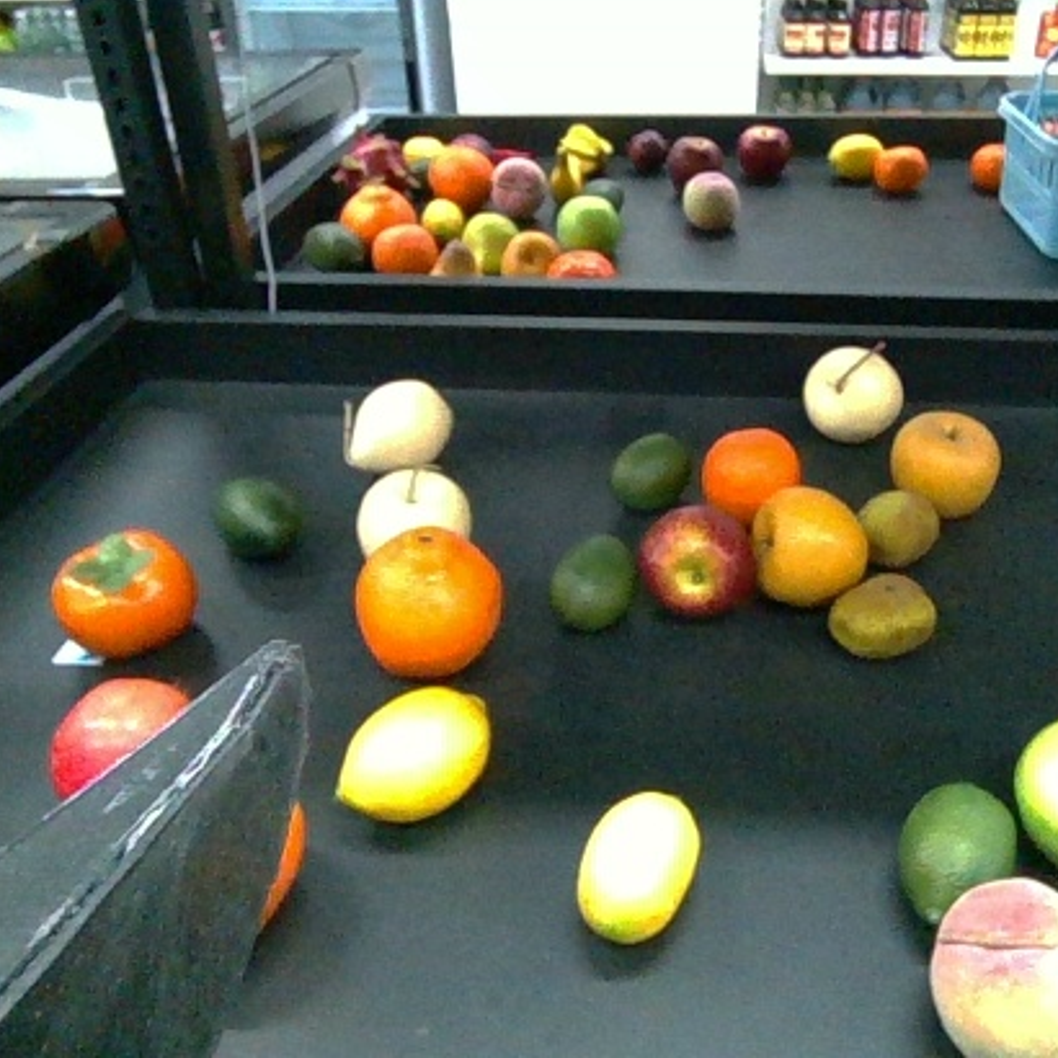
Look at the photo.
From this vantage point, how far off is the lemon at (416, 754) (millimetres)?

In camera coordinates, the lemon at (416, 754) has a depth of 576 millimetres.

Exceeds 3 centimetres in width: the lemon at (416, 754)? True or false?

true

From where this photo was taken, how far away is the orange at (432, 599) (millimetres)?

The range from the camera to the orange at (432, 599) is 660 millimetres.

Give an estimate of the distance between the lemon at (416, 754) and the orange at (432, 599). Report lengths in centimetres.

As the crow flies, the lemon at (416, 754) to the orange at (432, 599) is 11.3 centimetres.

